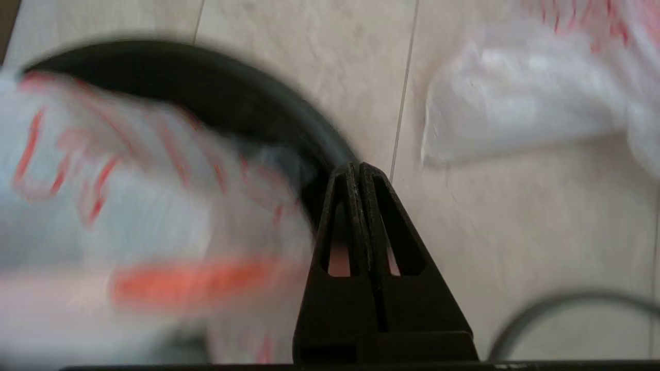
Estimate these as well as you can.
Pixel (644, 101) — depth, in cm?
Close to 28.4 centimetres.

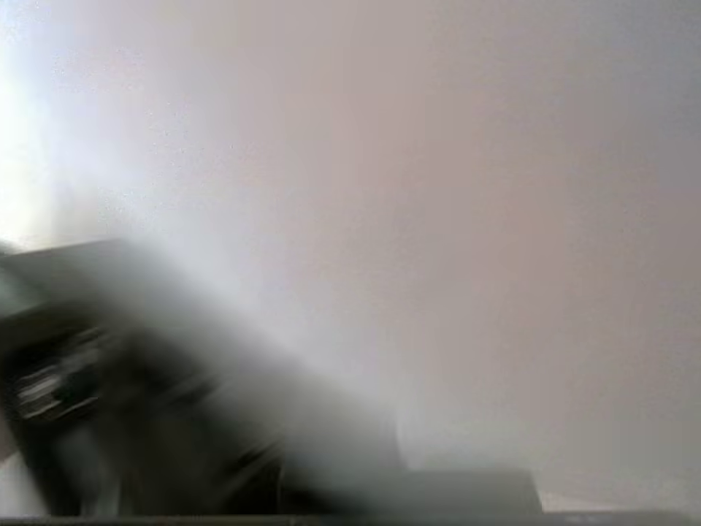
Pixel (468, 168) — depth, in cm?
Close to 35.0 centimetres.

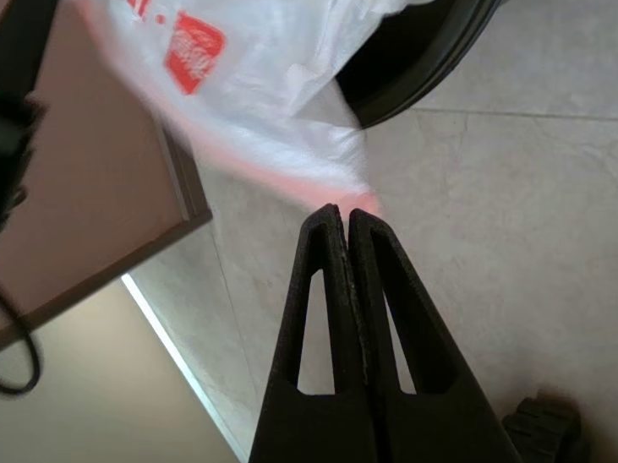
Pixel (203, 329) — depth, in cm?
Close to 105.3 centimetres.

